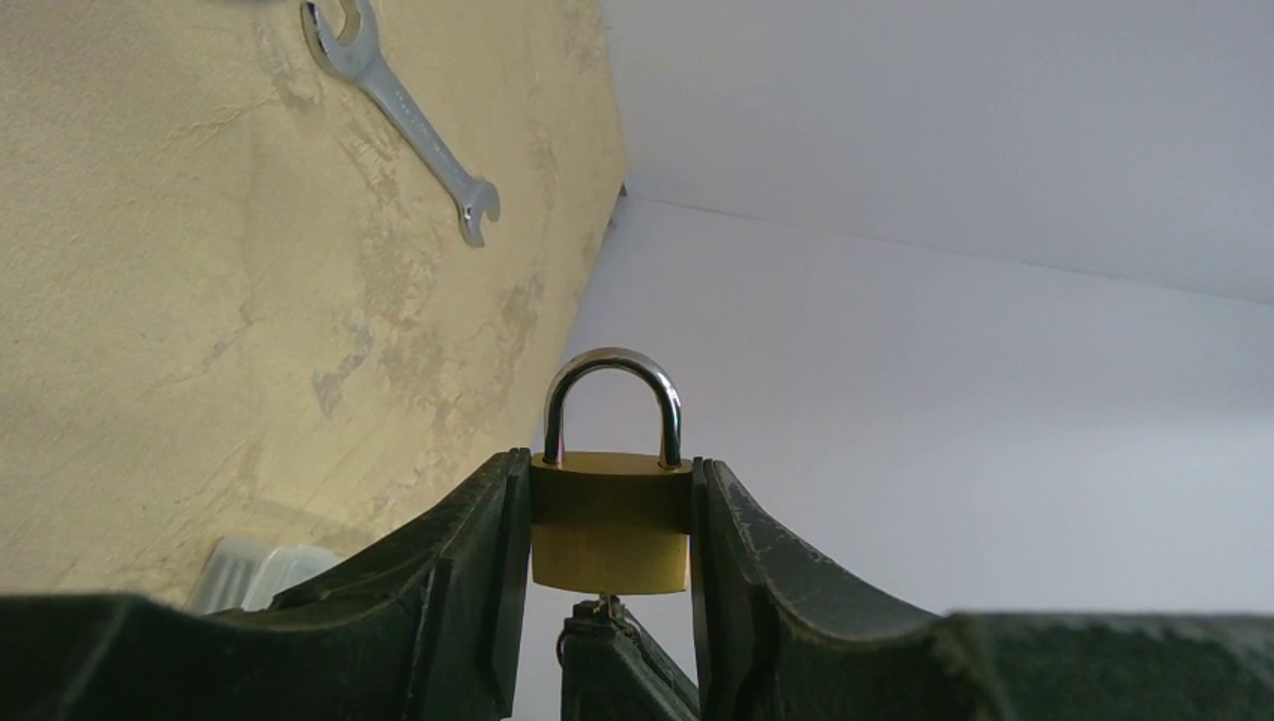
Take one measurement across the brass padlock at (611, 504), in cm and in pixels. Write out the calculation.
Real span ~ 5.5 cm
Opposite edges: (611, 349), (611, 592)
Apparent span = 592 - 349 = 243 px
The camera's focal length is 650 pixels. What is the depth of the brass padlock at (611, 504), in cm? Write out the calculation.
Distance from the camera = focal length * real span / apparent span = 650 * 5.5 / 243 = 14.7 cm
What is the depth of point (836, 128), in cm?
69.1
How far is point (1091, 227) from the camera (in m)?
0.724
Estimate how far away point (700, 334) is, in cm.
80.5
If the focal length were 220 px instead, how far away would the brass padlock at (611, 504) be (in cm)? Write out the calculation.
Distance from the camera = focal length * real span / apparent span = 220 * 5.5 / 243 = 5.0 cm
